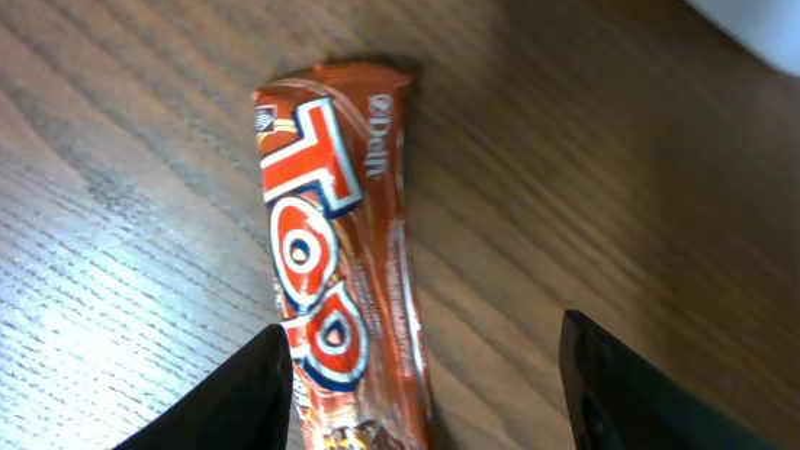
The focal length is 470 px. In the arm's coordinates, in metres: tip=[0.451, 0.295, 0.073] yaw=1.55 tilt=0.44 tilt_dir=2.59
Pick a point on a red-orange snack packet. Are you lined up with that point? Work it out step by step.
Red-orange snack packet: at (331, 109)
Going straight down, the gripper lands at: (363, 272)
Error right in the image ≈ -0.013 m
Error up in the image ≈ 0.055 m
Image right, in the arm's axes = (cos(yaw), sin(yaw)) = (cos(1.55), sin(1.55)) = (0.021, 1.000)
Image up, in the arm's axes = (-sin(yaw), cos(yaw)) = (-1.000, 0.021)
Move = error right * image right + error up * image up = -0.013 * (0.021, 1.000) + 0.055 * (-1.000, 0.021) = (-0.055, -0.012) m
Goal = tip + move = (0.451, 0.295) + (-0.055, -0.012) = (0.396, 0.283) m
Distance to move = sqrt((-0.055)^2 + (-0.012)^2) = 0.056 m
Lined up (within 0.02 m)? 0.056 >= 0.02, so no
